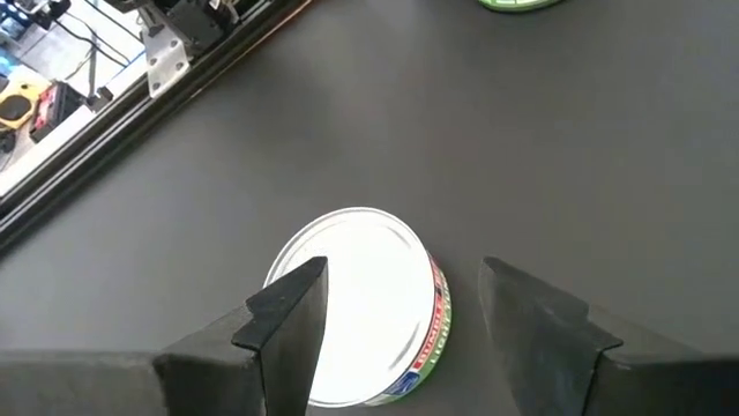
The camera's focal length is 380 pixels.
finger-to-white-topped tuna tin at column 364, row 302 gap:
5.0 centimetres.
